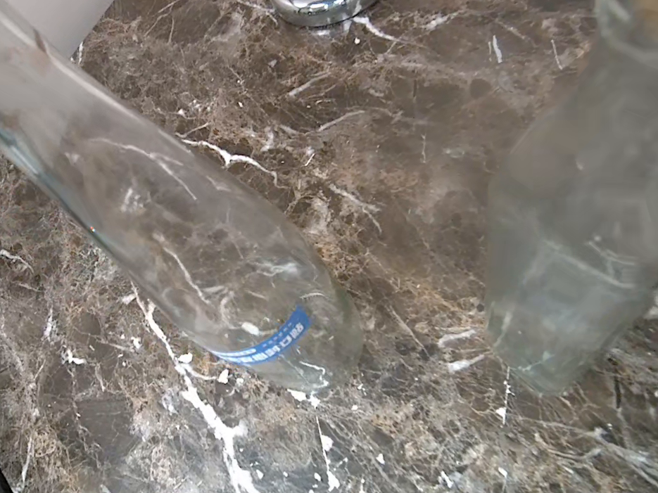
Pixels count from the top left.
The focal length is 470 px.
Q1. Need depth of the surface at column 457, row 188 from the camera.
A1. 36.6 cm.

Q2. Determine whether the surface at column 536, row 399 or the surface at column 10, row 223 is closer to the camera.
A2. The surface at column 536, row 399.

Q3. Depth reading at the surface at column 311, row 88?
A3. 44.0 cm.

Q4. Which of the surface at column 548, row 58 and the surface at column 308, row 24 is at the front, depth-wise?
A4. The surface at column 548, row 58.

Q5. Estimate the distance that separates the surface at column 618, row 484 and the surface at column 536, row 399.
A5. 5.3 cm.

